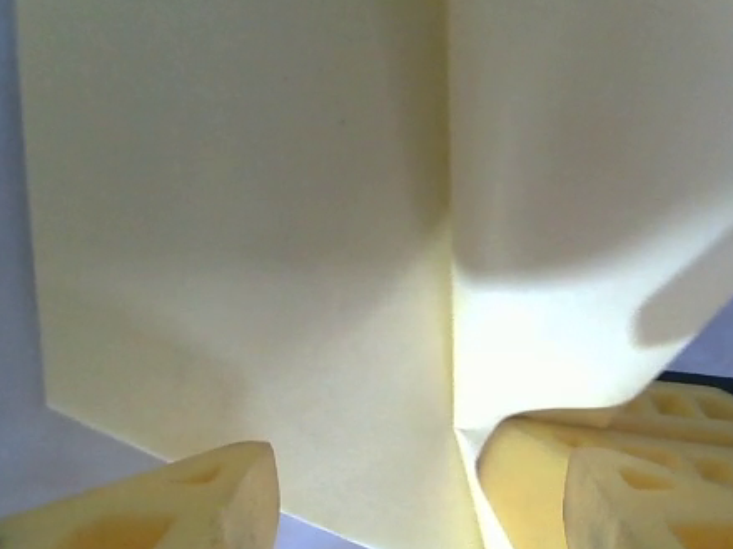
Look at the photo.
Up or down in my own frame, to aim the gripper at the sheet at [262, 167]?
up
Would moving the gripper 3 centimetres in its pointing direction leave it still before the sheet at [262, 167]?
no
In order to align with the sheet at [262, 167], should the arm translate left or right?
left
